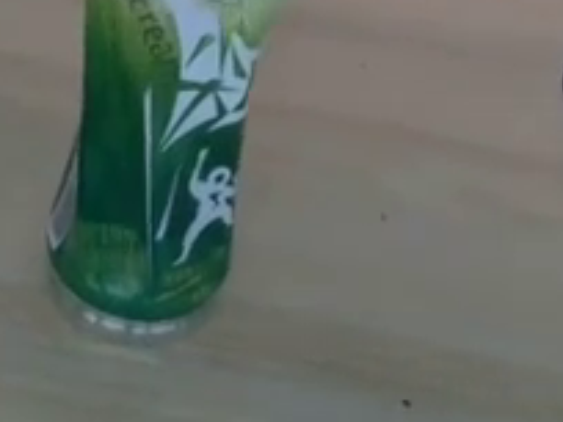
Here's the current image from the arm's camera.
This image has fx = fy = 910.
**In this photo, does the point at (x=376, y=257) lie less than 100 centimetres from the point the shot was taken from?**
Yes.

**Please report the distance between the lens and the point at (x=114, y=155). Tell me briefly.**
It's roughly 27.3 centimetres from the lens.

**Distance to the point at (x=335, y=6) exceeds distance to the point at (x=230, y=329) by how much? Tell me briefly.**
Just about 20.6 centimetres.

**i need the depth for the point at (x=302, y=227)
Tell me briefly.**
Roughly 41.5 centimetres.

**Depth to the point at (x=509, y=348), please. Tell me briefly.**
The point at (x=509, y=348) sits about 39.5 centimetres away.

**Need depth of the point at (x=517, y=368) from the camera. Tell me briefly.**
Its depth is about 38.9 centimetres.

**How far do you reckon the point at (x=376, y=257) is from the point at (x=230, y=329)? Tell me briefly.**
Best guess: 8.2 centimetres.

